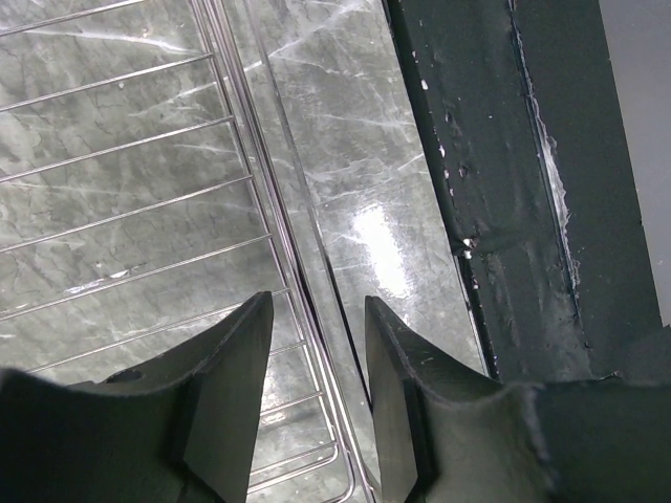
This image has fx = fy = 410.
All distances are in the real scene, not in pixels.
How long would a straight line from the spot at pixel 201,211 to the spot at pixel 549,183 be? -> Looks like 20.7 cm.
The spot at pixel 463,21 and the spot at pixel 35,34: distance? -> Looks like 22.6 cm.
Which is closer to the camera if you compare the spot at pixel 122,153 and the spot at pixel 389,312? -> It's the spot at pixel 389,312.
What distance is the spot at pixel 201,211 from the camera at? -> Somewhere near 22.7 cm.
